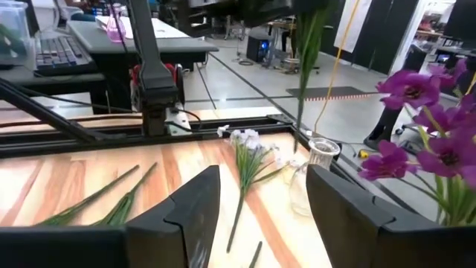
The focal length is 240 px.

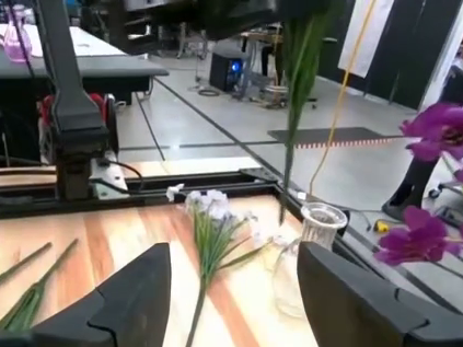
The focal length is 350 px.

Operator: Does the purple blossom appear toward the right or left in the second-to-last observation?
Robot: Right.
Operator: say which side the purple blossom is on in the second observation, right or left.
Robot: Right.
